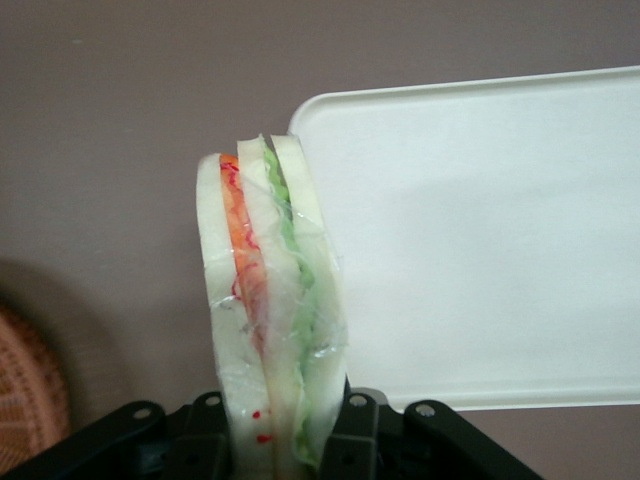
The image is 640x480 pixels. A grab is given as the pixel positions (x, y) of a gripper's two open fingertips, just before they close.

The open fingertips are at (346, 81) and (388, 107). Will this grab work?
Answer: No

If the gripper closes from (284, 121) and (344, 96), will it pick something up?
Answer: No

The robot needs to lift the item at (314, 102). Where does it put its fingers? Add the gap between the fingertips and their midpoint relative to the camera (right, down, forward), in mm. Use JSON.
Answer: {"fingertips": [[352, 80], [363, 108]], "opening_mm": 25, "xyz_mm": [29, -123, 315]}

